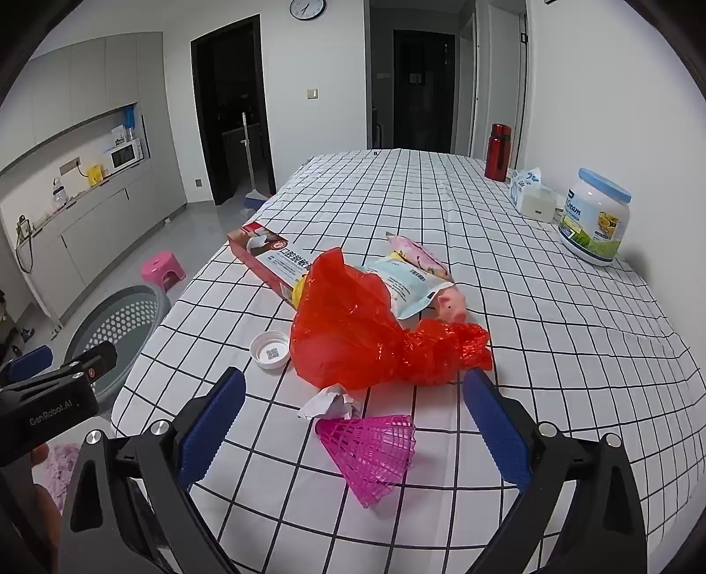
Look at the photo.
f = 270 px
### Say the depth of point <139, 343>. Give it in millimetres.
424 millimetres

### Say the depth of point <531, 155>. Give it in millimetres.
883 millimetres

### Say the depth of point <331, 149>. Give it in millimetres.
2104 millimetres

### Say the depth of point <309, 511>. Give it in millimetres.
143 millimetres

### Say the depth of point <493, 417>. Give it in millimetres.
80 millimetres

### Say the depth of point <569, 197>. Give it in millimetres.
359 millimetres

